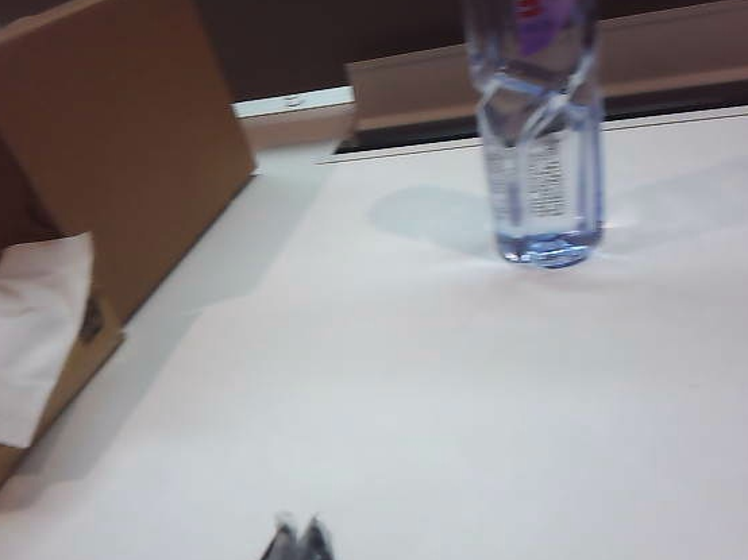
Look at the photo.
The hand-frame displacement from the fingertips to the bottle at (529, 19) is 0.08 meters to the right, 0.04 meters up and 0.24 meters forward.
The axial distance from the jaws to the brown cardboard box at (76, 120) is 0.30 meters.
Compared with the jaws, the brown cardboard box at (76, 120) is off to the left.
